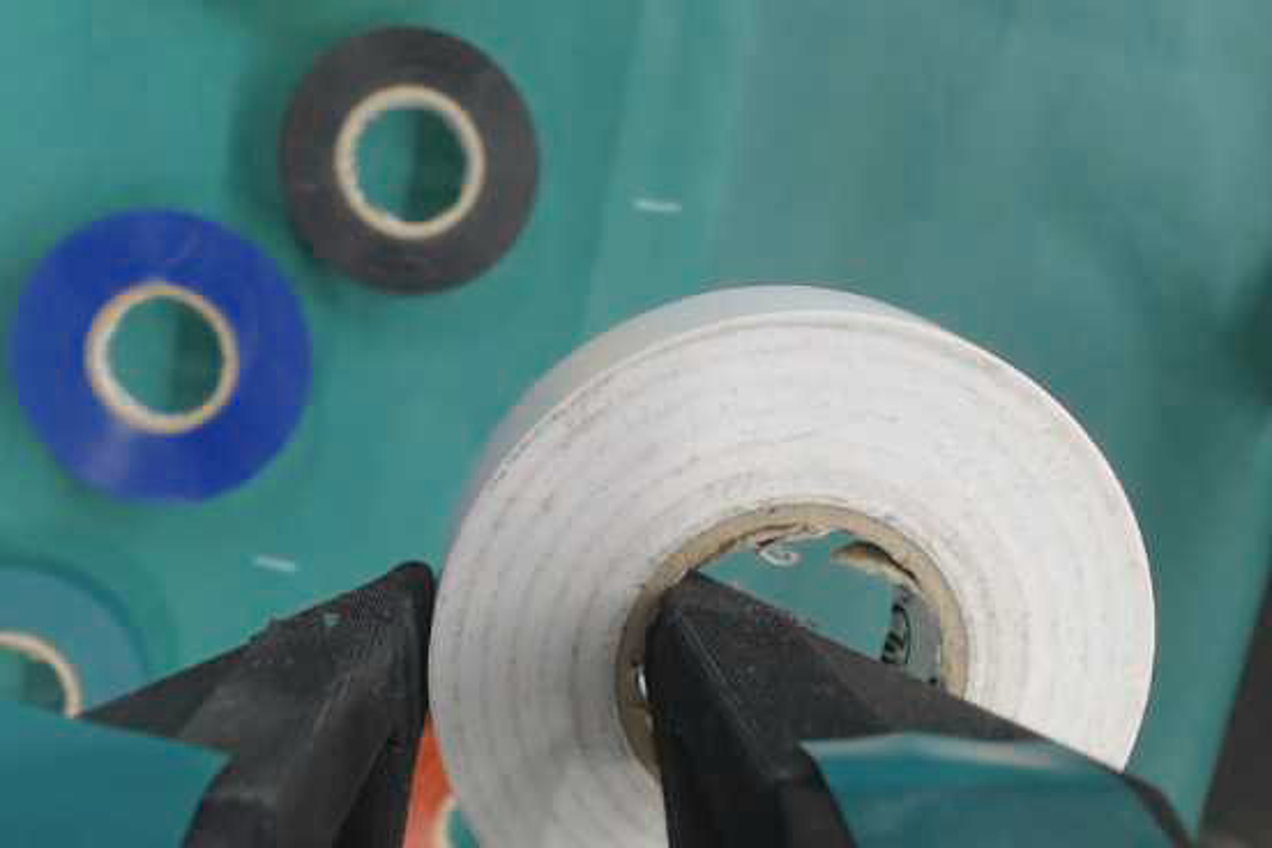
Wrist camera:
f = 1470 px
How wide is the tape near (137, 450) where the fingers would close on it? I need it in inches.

3.0

